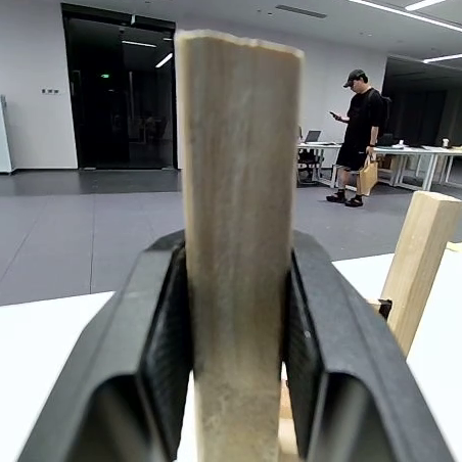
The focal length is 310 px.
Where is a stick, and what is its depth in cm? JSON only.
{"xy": [240, 88], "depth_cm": 6.0}
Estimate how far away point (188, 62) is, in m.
0.060
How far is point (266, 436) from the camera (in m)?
0.086
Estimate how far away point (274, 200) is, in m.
0.065
